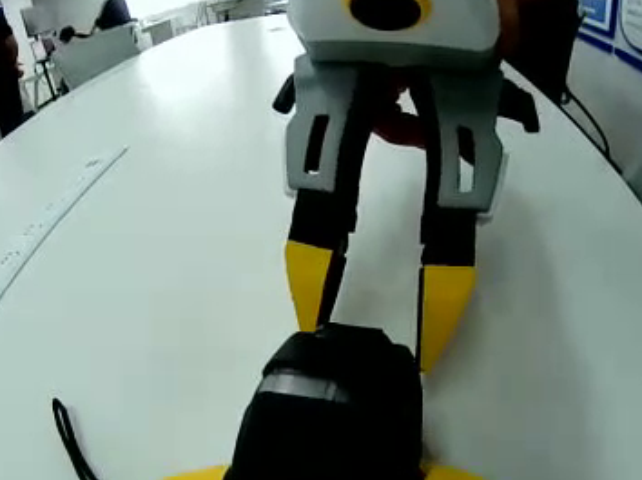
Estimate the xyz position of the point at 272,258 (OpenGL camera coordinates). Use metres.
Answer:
(-0.030, -0.011, -0.238)

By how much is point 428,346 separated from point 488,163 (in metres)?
0.08

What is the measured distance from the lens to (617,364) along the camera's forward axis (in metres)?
0.15

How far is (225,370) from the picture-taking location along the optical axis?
0.18 meters

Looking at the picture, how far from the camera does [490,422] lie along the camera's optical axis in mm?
143

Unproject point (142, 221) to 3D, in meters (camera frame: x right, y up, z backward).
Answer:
(-0.145, 0.018, -0.288)

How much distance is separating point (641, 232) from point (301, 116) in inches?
11.32

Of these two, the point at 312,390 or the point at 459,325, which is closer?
the point at 312,390

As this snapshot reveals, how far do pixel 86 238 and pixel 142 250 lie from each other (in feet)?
0.25

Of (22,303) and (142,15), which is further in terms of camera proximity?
(142,15)

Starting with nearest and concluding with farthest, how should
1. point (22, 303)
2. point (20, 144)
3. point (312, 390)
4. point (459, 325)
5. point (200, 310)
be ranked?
1. point (312, 390)
2. point (459, 325)
3. point (200, 310)
4. point (22, 303)
5. point (20, 144)

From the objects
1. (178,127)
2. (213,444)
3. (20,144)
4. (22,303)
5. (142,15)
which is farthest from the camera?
(142,15)

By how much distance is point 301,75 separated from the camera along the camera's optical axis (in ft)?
0.52

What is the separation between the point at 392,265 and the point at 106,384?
0.588ft

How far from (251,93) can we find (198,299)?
0.40 m

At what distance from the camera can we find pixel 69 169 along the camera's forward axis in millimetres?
415

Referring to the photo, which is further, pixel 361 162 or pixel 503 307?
pixel 503 307

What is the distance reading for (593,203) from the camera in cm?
27.0

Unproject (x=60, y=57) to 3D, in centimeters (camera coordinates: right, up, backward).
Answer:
(-95.3, 72.0, -105.5)

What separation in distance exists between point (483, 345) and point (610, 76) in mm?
2426

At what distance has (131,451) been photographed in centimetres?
14.3

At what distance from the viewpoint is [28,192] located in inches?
15.36

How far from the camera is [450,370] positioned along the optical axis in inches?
6.57
